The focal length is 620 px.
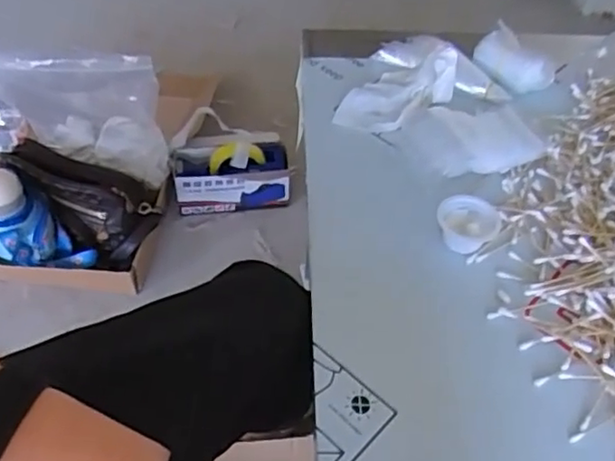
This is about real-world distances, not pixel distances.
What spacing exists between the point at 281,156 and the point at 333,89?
0.449 meters

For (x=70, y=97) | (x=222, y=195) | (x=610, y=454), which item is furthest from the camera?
(x=222, y=195)

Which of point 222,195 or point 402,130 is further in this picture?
point 222,195

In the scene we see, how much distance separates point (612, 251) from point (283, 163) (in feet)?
2.279

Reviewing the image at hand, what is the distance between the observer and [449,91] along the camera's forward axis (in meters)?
0.642

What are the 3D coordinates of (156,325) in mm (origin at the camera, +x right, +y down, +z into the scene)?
(-113, 72, 464)

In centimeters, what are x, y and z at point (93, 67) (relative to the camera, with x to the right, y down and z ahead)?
(-31.4, -23.9, 90.3)

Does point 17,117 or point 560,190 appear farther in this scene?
point 17,117

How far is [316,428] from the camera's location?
1.449 feet

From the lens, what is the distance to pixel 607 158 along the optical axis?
60.8 centimetres

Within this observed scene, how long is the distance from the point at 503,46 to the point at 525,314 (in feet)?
1.069

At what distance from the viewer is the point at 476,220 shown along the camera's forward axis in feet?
1.740

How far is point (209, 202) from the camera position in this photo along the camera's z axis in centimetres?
115.2

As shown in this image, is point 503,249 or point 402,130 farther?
point 402,130

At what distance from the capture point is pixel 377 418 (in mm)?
447

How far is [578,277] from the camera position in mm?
516

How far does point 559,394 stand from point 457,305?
0.341 ft

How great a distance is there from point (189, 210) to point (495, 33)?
26.03 inches

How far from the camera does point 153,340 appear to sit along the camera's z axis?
459 millimetres

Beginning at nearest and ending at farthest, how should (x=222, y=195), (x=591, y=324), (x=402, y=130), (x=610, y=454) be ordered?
(x=610, y=454), (x=591, y=324), (x=402, y=130), (x=222, y=195)

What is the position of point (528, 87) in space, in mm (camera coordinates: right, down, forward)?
(241, -156, 672)

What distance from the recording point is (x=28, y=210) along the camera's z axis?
970 mm

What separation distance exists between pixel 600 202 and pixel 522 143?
3.74 inches
